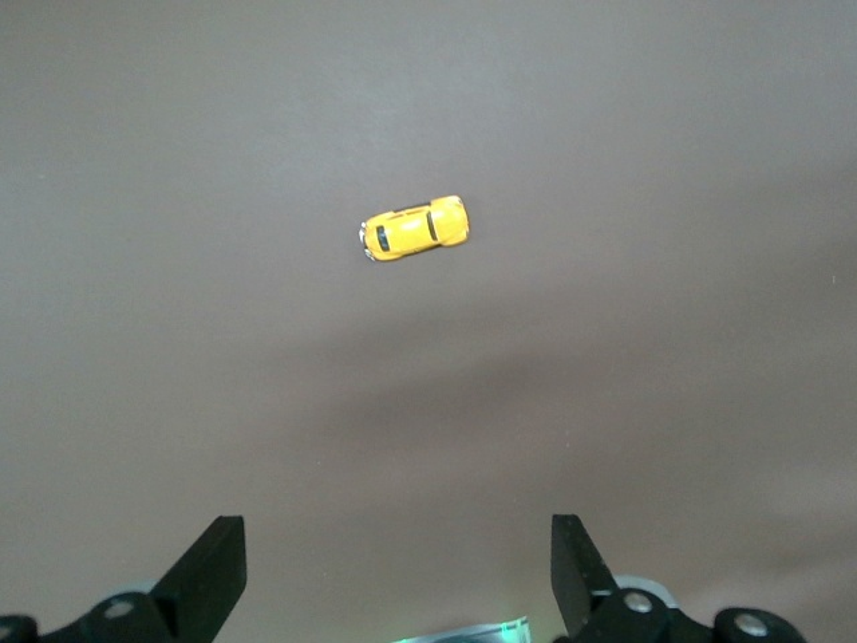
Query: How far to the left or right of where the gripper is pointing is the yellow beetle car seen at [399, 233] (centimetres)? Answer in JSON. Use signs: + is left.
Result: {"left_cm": 2.2}
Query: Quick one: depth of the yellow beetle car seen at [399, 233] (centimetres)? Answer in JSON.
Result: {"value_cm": 50.7}
